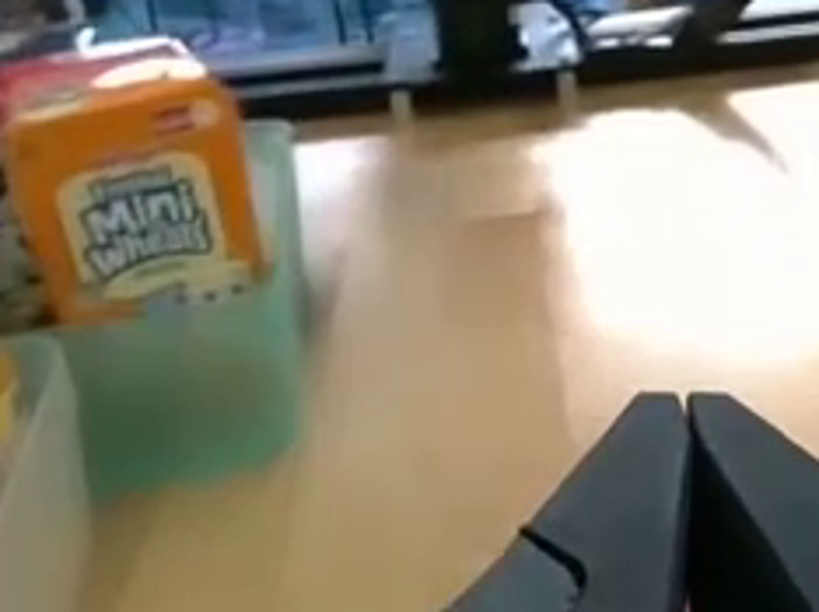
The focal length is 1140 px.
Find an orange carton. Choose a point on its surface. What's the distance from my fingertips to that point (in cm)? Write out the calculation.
Where the fingertips would meet: at (675, 443), depth ≈ 11.0 cm
Orange carton: at (120, 124), depth ≈ 37.8 cm
Forward = object depth − fingertip depth = 37.8 − 11.0 = 26.8 cm
Right of the fingertips ≈ -16.0 cm
Down from the fingertips ≈ -6.0 cm
Total distance = √(forward² + right² + down²) = √(26.8² + (-16.0)² + (-6.0)²) = 31.8 cm
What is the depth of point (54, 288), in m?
0.386
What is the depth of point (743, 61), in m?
0.755
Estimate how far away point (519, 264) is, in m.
0.522
